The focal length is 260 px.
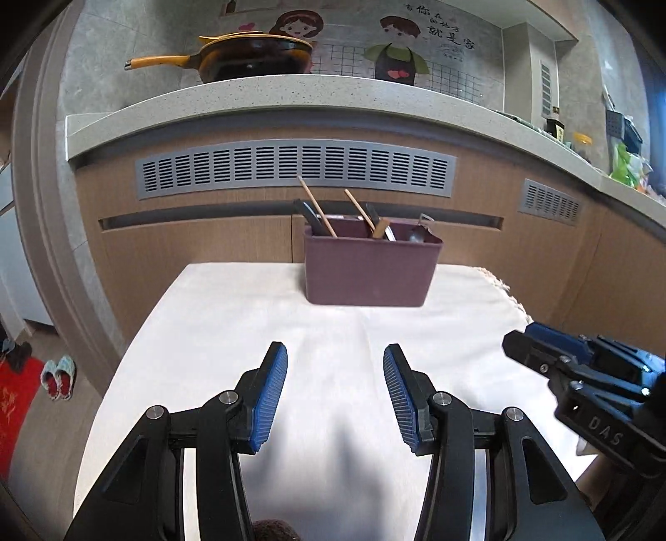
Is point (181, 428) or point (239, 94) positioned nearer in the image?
point (181, 428)

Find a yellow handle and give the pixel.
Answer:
[163, 62]

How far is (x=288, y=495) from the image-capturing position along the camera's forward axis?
0.15 meters

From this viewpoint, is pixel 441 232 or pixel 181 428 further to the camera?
pixel 441 232

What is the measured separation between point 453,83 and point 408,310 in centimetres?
100.4

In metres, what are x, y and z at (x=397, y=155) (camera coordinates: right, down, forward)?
(0.106, -0.211, 0.385)

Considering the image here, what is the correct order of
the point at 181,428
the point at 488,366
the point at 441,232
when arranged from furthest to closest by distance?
the point at 441,232, the point at 488,366, the point at 181,428

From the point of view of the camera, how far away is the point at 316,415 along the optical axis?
216 mm

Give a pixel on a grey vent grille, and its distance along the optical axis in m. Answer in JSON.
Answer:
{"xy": [291, 167], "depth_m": 0.383}

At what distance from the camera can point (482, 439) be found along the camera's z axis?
0.06 metres

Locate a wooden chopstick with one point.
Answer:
[317, 206]

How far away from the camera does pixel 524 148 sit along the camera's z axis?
0.35m

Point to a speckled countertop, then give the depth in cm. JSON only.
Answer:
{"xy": [291, 94], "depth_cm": 30.1}

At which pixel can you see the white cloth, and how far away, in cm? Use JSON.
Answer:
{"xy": [233, 316], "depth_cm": 32.8}

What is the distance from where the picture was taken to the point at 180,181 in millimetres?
367

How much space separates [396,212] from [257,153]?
0.858ft

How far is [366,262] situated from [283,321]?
0.434ft

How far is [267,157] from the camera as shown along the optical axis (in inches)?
14.56

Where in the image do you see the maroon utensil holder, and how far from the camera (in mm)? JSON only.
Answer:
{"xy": [369, 271], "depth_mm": 336}

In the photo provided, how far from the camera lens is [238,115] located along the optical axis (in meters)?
0.33

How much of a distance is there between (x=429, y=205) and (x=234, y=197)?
1.141ft

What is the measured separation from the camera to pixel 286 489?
0.15m

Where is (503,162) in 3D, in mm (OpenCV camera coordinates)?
(342, -240, 394)
